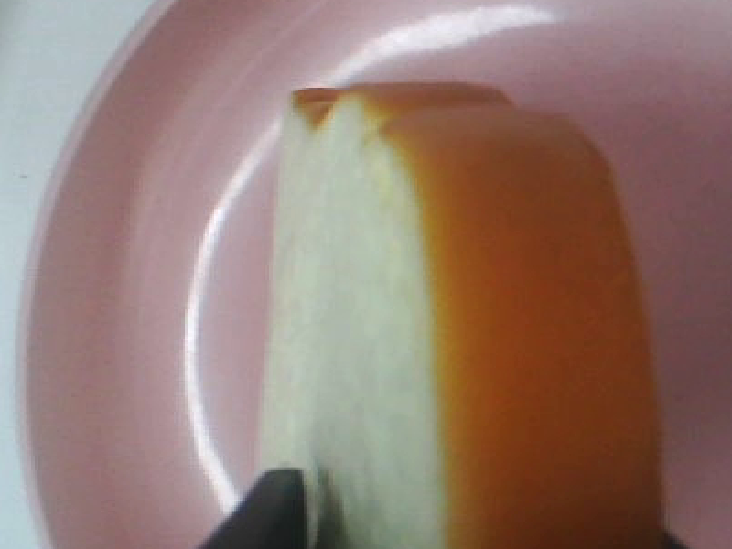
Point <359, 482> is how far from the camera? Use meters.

0.094 m

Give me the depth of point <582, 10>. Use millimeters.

174 mm

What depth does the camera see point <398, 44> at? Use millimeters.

187 mm

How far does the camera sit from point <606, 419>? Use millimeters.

71 mm

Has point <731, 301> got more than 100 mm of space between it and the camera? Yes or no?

Yes

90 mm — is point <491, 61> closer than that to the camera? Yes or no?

No

